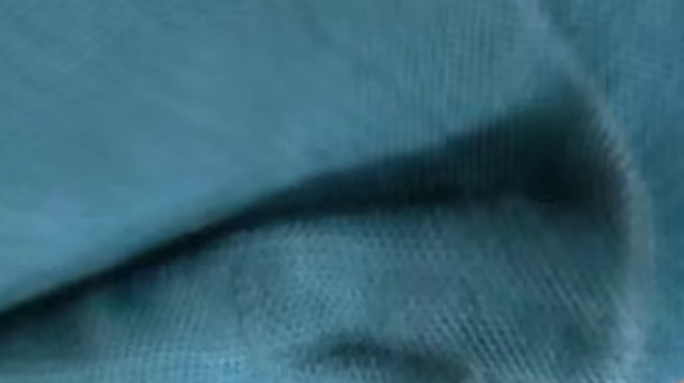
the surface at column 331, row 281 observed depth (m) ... 0.094
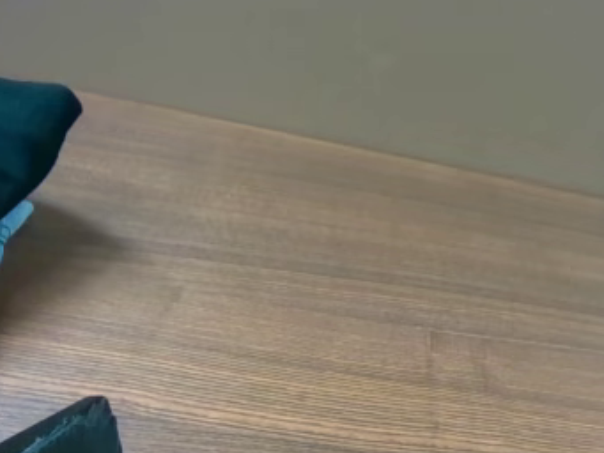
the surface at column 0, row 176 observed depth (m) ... 0.323
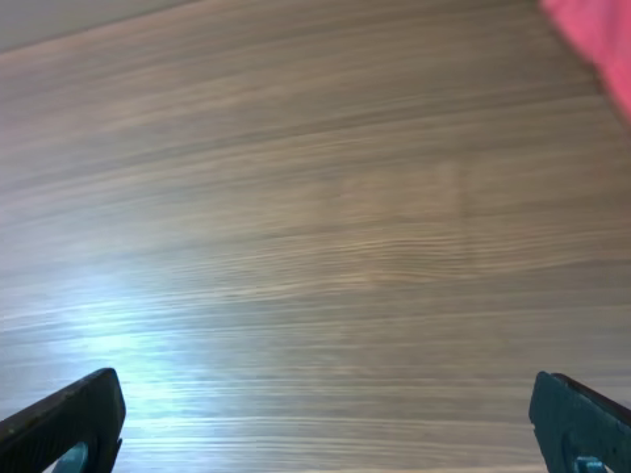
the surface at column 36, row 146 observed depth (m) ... 0.475
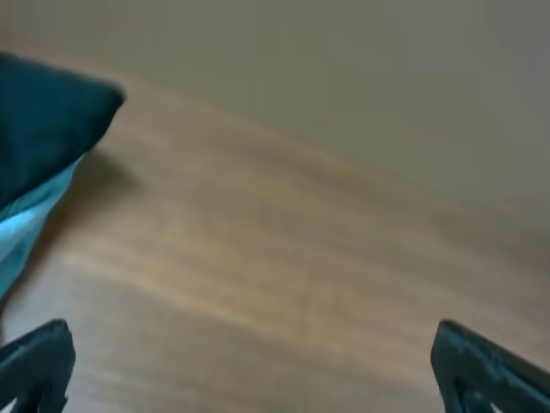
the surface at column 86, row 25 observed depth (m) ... 0.542
